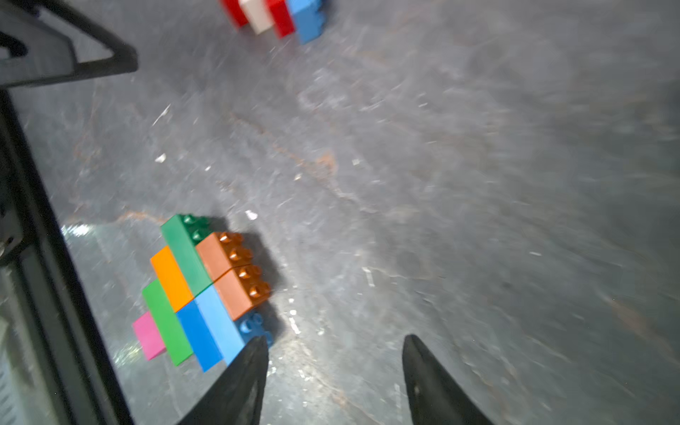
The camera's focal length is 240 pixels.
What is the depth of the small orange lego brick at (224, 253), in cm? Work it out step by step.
True size ≈ 3.0 cm
Edges: (214, 232), (232, 268)
Apparent size = sqrt((232 - 214)^2 + (268 - 232)^2) = 40 px
Depth = focal length * true size / apparent size = 240 * 3.0 / 40 = 18.0 cm
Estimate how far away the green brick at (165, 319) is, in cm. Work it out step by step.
True size ≈ 6.4 cm
Edges: (149, 284), (184, 359)
Apparent size = sqrt((184 - 149)^2 + (359 - 284)^2) = 83 px
Depth = focal length * true size / apparent size = 240 * 6.4 / 83 = 18.5 cm
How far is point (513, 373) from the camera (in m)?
0.17
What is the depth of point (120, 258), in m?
0.24
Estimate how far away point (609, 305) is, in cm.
16.5
